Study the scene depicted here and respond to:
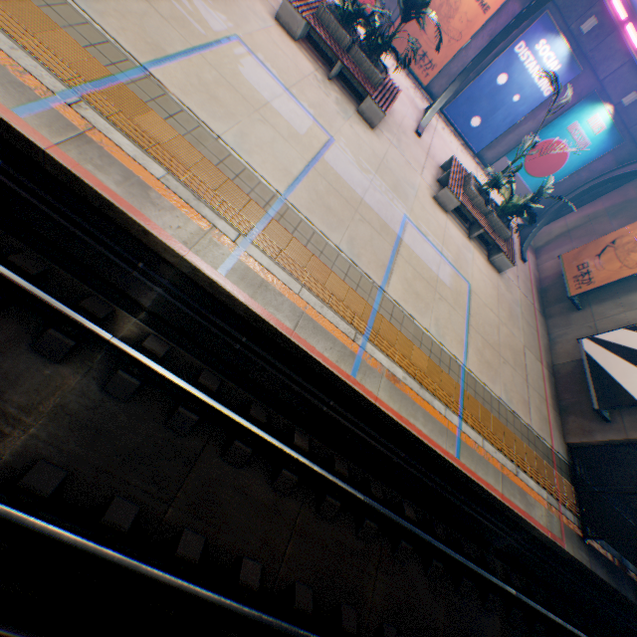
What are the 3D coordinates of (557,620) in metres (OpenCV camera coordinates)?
(5.97, 7.54, 7.95)

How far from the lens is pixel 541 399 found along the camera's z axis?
10.1m

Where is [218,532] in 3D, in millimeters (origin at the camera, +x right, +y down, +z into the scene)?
(-1457, 3125, 4641)

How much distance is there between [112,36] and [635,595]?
1801 cm

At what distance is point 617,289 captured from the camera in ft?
38.1

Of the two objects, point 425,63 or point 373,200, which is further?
point 425,63

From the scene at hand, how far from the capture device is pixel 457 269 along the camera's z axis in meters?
9.89

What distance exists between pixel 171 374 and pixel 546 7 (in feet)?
57.0

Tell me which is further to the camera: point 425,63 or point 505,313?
point 425,63

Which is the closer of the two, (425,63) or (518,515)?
(518,515)

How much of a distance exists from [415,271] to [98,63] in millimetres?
7329

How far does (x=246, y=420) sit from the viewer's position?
5113mm

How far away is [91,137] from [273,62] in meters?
5.59

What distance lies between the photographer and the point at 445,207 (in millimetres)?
10836

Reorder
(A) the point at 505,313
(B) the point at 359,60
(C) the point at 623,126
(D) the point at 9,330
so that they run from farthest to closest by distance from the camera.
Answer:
(C) the point at 623,126, (A) the point at 505,313, (B) the point at 359,60, (D) the point at 9,330

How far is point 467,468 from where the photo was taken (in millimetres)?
6645

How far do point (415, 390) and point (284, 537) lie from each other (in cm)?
357

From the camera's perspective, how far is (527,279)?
13.8 meters

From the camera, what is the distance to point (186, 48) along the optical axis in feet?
20.3

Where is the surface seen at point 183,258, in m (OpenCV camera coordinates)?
(-1.94, -0.87, 4.58)

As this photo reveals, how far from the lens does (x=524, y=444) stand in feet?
27.6

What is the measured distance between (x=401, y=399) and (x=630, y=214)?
1455cm

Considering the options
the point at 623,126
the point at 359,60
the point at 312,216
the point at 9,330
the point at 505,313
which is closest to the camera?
the point at 9,330
